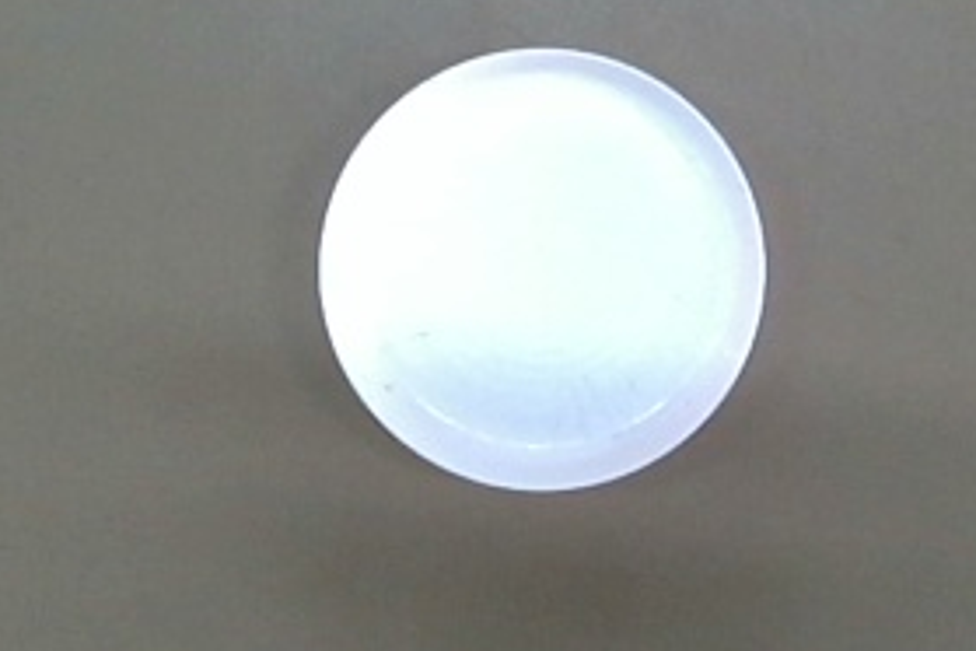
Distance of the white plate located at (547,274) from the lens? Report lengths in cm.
Approximately 57 cm.
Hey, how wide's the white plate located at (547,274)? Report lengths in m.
Approximately 0.18 m.
